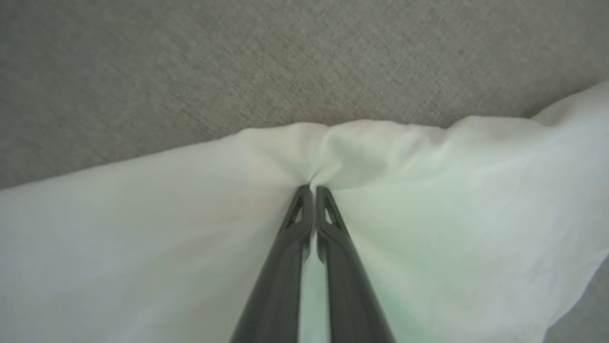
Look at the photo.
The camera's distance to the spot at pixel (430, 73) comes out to 9 cm.
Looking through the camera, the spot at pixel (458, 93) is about 10 cm away.
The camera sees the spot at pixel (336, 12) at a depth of 8 cm.
